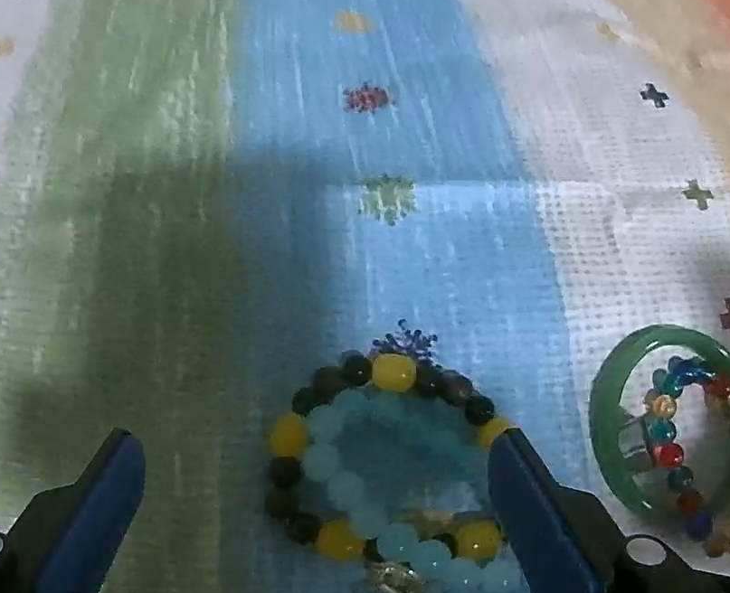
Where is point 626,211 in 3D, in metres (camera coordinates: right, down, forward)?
(0.108, -0.035, 0.210)

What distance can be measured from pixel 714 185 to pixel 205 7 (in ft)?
0.86

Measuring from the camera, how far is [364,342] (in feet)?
0.59

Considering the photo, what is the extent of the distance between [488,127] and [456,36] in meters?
0.06

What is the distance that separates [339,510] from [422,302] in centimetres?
7.4

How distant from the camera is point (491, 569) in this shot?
154 millimetres

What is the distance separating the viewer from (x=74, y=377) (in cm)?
16.2

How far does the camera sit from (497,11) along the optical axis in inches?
10.25

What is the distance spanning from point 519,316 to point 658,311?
5.9 cm

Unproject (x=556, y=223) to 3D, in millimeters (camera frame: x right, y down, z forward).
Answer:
(74, -28, 205)

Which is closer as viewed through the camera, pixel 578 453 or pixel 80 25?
pixel 578 453

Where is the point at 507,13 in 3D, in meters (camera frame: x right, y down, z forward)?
(0.077, -0.148, 0.260)

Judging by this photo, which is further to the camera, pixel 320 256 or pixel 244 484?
pixel 320 256

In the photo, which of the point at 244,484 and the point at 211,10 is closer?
the point at 244,484

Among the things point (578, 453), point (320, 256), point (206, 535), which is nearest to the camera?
point (206, 535)

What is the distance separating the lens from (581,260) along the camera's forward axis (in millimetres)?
198

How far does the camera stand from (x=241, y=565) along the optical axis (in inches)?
5.70

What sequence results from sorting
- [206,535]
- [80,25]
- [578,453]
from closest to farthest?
[206,535], [578,453], [80,25]

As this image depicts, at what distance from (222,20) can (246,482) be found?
0.690 feet

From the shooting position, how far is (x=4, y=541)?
0.220 ft

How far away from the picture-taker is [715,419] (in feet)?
0.58

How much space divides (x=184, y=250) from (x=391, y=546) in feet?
0.39

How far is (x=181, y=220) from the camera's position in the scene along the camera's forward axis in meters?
0.19
